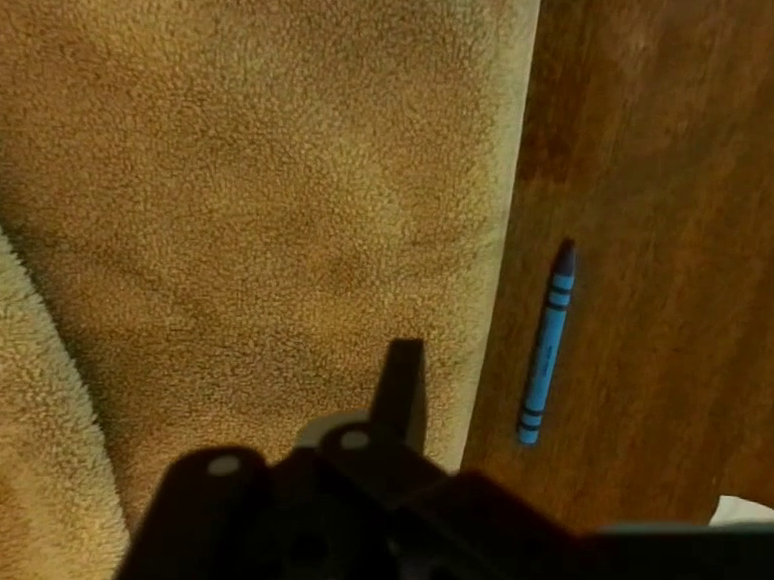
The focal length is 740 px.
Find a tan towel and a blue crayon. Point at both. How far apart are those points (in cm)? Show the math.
Tan towel: pixel (213, 77), depth ≈ 24.9 cm
Blue crayon: pixel (565, 266), depth ≈ 28.0 cm
Gap across the image ≈ 13.8 cm
Depth gap = 28.0 − 24.9 = 3.1 cm
Distance = √(gap across the image² + depth gap²) = √(13.8² + 3.1²) = 14.1 cm
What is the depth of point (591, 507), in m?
0.316
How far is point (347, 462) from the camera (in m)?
0.109
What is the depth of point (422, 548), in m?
0.091
